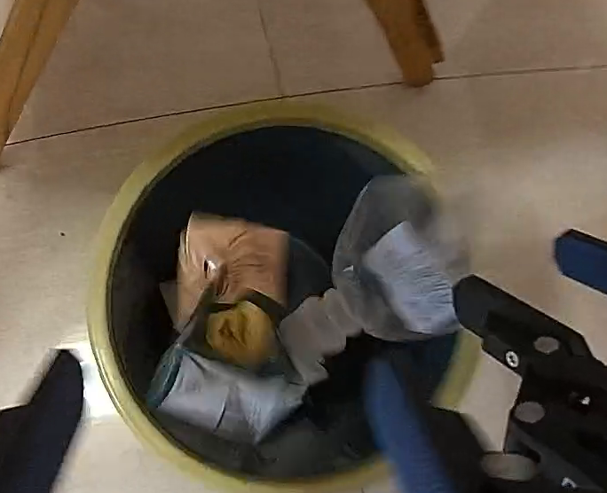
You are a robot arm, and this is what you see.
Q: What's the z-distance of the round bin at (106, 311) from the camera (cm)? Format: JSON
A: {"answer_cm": 30.2}
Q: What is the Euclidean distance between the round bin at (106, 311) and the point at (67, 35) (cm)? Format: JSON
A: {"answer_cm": 42.5}
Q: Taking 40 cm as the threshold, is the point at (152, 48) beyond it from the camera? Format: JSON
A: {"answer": true}
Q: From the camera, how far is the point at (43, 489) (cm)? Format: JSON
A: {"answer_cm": 8.1}
